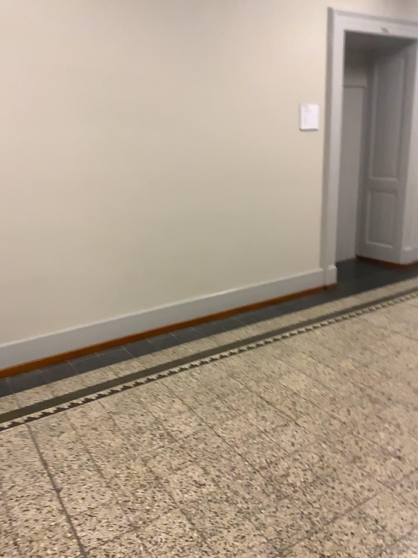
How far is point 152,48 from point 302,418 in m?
2.61

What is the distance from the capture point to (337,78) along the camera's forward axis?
420 centimetres

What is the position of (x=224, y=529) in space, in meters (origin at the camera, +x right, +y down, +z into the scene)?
(0.06, 1.00, 1.80)

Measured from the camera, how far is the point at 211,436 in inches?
93.3

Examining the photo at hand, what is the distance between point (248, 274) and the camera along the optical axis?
4.13 m

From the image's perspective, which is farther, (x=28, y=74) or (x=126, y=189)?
(x=126, y=189)

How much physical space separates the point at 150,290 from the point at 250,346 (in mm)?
901

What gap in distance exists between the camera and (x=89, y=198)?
3209mm

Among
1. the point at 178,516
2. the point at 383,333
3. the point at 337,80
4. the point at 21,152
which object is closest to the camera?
the point at 178,516

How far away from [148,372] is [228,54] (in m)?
2.45

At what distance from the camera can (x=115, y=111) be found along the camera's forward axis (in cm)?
318

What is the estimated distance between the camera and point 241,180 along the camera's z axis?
153 inches

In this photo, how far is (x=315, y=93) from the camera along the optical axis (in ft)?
13.4

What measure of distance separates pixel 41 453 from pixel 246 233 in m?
2.42

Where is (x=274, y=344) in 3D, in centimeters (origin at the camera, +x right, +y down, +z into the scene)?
(49, 52, 340)

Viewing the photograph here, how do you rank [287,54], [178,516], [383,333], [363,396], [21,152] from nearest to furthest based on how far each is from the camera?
1. [178,516]
2. [363,396]
3. [21,152]
4. [383,333]
5. [287,54]

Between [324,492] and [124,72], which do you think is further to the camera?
[124,72]

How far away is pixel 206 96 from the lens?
3.53 metres

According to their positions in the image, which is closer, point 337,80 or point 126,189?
point 126,189

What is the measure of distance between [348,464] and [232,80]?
2.85m

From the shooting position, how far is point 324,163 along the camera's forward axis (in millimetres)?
4301

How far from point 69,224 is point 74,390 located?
43.6 inches

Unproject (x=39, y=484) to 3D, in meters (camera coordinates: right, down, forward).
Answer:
(-0.76, 0.95, 2.08)
